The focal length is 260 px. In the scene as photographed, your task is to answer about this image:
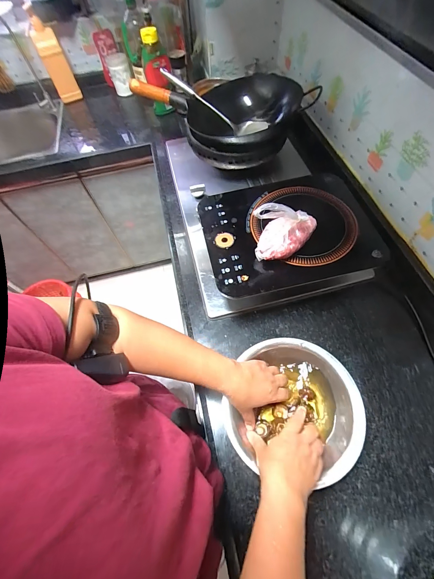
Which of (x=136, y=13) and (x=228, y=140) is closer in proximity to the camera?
(x=228, y=140)

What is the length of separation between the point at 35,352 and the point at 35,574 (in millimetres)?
158

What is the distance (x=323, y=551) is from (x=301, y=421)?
189mm

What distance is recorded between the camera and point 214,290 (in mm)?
633

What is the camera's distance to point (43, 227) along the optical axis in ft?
3.882

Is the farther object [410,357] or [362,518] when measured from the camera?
[410,357]

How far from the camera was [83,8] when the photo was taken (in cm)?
104.2

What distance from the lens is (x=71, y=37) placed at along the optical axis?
1.037 m

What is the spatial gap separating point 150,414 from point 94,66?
1.409 meters

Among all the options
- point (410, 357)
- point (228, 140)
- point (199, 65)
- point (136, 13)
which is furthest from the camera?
point (199, 65)

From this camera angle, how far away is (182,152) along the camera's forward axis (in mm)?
1234

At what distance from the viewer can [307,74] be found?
0.914 metres

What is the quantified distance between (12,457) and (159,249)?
133.4 cm

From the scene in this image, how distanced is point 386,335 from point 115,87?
140.7 cm

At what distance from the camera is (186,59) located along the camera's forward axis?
110.7 centimetres

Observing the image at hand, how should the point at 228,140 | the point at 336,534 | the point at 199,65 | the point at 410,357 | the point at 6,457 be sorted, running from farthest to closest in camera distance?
the point at 199,65 → the point at 228,140 → the point at 410,357 → the point at 336,534 → the point at 6,457

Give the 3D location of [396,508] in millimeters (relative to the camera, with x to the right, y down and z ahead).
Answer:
(289, 353, 419)

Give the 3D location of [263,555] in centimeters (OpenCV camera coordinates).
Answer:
(5.1, 28.8, 28.3)

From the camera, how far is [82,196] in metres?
1.106

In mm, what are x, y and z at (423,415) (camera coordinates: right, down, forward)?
(384, 234, 485)

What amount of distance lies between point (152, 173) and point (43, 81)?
0.604m

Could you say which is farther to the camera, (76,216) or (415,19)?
(76,216)

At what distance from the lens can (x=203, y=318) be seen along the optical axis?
1.961 feet
